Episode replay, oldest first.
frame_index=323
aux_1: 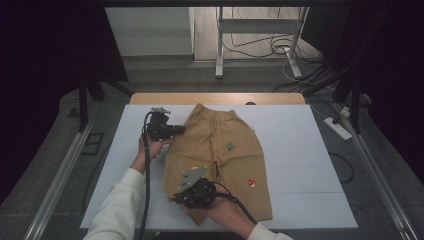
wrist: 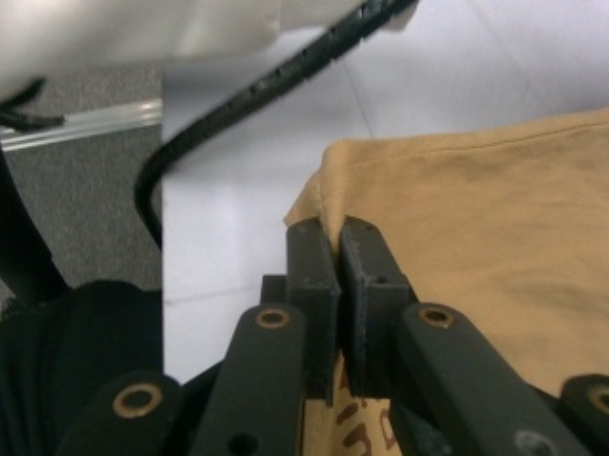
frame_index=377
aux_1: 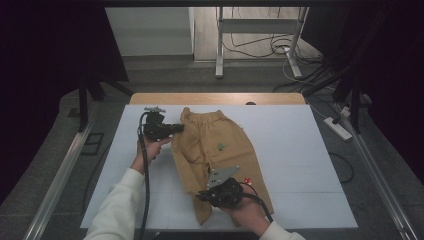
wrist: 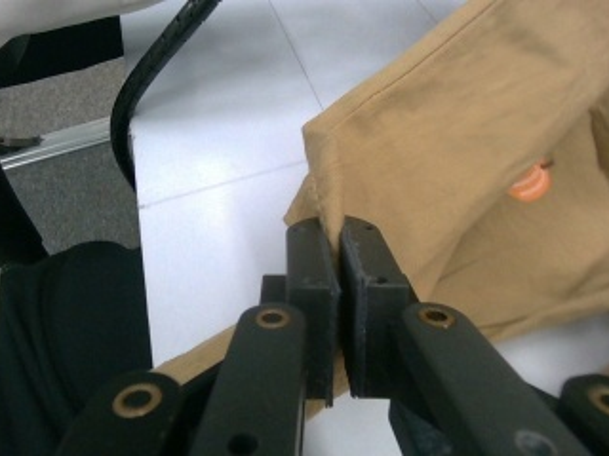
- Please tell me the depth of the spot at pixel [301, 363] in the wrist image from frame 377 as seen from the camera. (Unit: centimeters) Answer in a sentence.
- The spot at pixel [301, 363] in the wrist image from frame 377 lies at roughly 6.0 cm from the camera.
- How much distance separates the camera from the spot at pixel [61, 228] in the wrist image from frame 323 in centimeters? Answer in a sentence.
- The distance from the camera to the spot at pixel [61, 228] in the wrist image from frame 323 is 93.7 cm.
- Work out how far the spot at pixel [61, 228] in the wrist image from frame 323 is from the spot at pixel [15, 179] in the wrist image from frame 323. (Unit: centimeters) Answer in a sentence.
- A straight line from the spot at pixel [61, 228] in the wrist image from frame 323 to the spot at pixel [15, 179] in the wrist image from frame 323 would be 21.7 cm long.
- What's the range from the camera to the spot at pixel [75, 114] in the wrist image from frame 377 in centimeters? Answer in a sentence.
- The distance from the camera to the spot at pixel [75, 114] in the wrist image from frame 377 comes out to 116.4 cm.
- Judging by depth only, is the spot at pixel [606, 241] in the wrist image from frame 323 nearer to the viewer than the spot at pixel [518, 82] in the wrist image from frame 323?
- Yes
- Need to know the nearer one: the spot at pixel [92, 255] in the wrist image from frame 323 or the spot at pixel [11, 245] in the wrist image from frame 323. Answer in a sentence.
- In the depth comparison of the spot at pixel [92, 255] in the wrist image from frame 323 and the spot at pixel [11, 245] in the wrist image from frame 323, the closer one is the spot at pixel [11, 245] in the wrist image from frame 323.
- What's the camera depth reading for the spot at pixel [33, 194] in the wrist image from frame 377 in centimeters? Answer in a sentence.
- Seen from the camera, the spot at pixel [33, 194] in the wrist image from frame 377 lies at a depth of 103.1 cm.
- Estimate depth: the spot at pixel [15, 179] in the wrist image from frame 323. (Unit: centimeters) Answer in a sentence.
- The camera sees the spot at pixel [15, 179] in the wrist image from frame 323 at a depth of 100.9 cm.
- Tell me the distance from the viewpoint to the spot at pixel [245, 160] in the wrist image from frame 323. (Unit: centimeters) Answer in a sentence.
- Measured from the camera, the spot at pixel [245, 160] in the wrist image from frame 323 is 20.6 cm away.
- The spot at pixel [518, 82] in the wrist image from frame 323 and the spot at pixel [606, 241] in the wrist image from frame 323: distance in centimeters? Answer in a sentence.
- The distance of the spot at pixel [518, 82] in the wrist image from frame 323 from the spot at pixel [606, 241] in the wrist image from frame 323 is about 12.9 cm.
